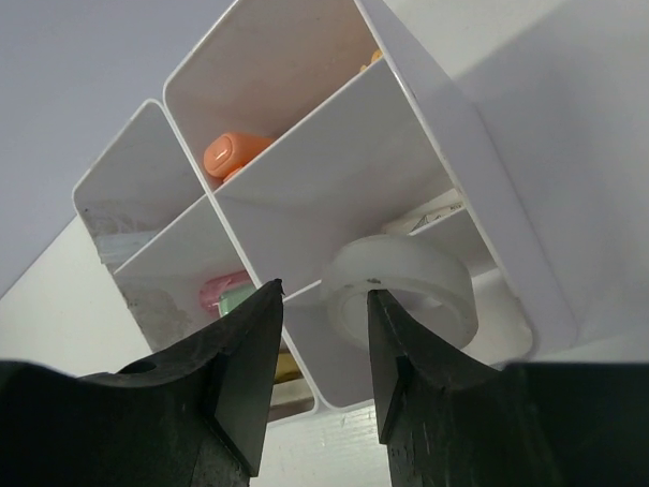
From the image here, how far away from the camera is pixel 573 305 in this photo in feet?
0.607

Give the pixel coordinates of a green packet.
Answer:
(236, 298)

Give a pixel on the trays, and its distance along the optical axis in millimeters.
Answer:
(309, 123), 155 millimeters

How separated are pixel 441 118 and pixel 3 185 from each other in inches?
22.33

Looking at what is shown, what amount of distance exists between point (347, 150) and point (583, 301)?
0.124 metres

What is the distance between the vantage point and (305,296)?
0.175m

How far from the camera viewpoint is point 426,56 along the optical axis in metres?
0.181

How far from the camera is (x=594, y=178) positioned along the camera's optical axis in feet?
0.613

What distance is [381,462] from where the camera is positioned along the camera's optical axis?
23.6 centimetres

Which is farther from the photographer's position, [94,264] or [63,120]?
[94,264]

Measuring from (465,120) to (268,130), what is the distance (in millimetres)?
97

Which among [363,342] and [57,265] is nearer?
[363,342]

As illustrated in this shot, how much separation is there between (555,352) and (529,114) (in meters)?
0.119

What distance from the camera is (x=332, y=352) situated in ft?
0.624

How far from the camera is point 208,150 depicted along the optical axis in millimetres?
181

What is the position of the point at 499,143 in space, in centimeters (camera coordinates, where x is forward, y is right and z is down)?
(22.0, 9.3, -5.3)

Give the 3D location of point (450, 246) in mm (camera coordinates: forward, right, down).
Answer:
(160, 48, 1)

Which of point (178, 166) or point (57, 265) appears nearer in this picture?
point (178, 166)

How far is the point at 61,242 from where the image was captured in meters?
0.629

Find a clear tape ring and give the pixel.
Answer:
(422,282)

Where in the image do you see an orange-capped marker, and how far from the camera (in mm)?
(233, 153), 173 mm
